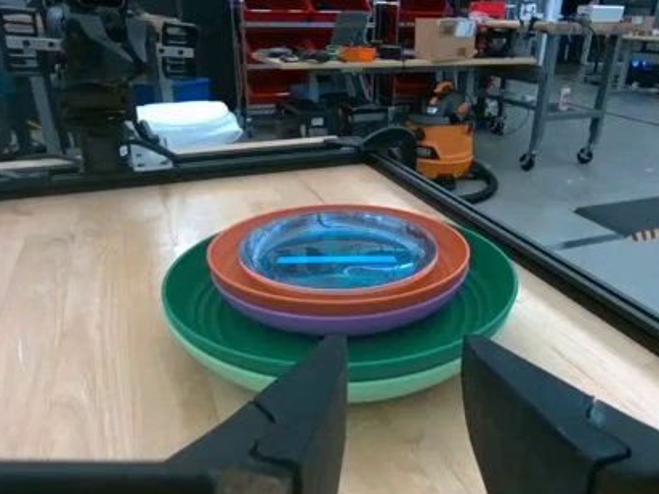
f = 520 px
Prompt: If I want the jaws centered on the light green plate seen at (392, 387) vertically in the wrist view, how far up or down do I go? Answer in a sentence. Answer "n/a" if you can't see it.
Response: The end-effector-frame vertical offset from the gripper line to the light green plate seen at (392, 387) comes out to 10.9 cm down.

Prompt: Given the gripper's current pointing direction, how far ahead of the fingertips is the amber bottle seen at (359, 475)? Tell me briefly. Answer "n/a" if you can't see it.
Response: n/a

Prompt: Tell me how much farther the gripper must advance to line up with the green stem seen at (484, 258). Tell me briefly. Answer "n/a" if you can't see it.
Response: n/a

